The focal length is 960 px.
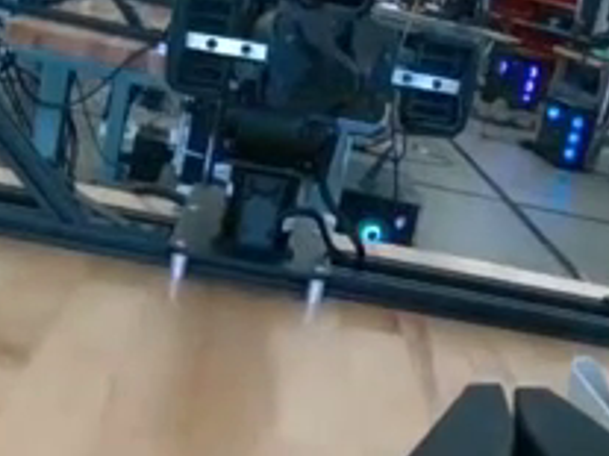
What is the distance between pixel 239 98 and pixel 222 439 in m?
0.211

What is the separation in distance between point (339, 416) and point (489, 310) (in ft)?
0.851

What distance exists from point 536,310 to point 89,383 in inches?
15.65

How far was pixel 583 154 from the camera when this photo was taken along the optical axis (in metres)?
4.885

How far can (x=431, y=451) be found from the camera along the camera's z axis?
0.085m

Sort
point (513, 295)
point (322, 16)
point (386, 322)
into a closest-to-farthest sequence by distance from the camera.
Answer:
point (322, 16)
point (386, 322)
point (513, 295)

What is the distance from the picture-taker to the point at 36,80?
2030 mm

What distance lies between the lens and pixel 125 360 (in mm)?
584

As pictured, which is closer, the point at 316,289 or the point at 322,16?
the point at 322,16

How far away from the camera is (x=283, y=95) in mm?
584

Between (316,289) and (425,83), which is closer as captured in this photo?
(425,83)

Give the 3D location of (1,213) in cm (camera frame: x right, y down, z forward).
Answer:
(-22.7, -1.0, 76.3)

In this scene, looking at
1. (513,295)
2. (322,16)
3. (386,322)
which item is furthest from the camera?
(513,295)

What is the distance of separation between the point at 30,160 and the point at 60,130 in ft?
4.141

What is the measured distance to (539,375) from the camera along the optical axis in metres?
0.694

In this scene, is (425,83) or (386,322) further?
(386,322)

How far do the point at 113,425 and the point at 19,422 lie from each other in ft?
0.149

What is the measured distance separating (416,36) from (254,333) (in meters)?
0.227

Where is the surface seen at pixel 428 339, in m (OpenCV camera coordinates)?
(0.096, 0.085, 0.723)

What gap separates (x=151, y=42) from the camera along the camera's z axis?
6.831 ft

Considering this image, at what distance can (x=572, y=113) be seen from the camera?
488.3cm

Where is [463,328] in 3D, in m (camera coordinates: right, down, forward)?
(0.129, 0.081, 0.763)

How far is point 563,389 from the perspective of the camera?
0.676 m
